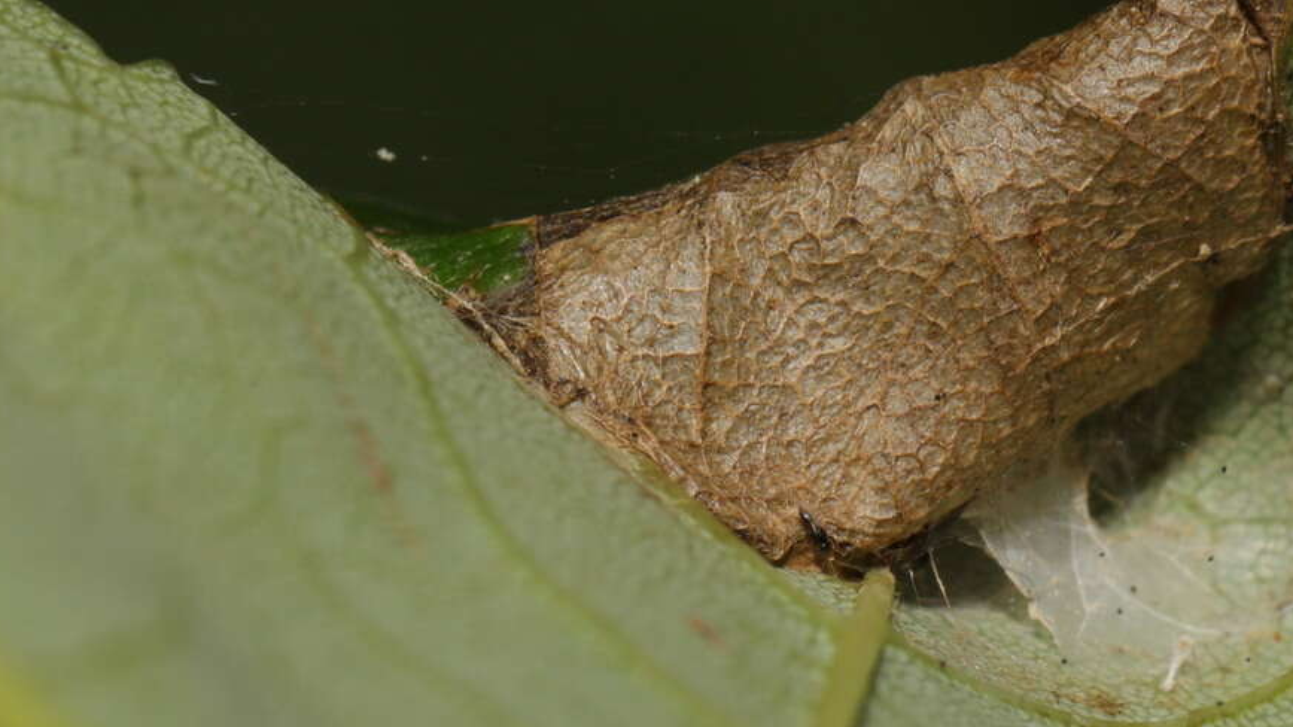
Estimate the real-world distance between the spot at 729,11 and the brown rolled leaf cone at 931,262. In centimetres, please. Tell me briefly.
It's about 2.2 cm.
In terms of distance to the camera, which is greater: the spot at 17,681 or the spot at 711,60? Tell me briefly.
It would be the spot at 711,60.
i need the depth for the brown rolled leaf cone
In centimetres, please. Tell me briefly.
Around 5.6 cm.
